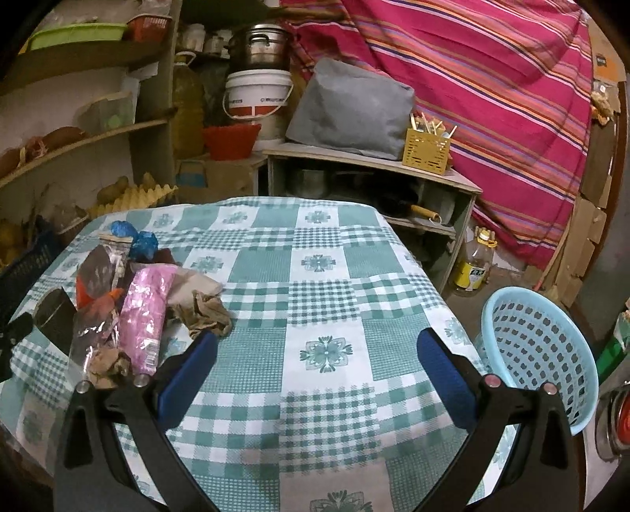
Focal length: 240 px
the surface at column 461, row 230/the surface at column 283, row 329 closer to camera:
surface at column 283, row 329
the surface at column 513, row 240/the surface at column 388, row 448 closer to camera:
surface at column 388, row 448
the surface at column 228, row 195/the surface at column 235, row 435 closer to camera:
surface at column 235, row 435
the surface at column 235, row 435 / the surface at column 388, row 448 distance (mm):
118
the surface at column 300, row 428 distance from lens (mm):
151
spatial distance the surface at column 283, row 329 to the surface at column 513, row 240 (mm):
1432
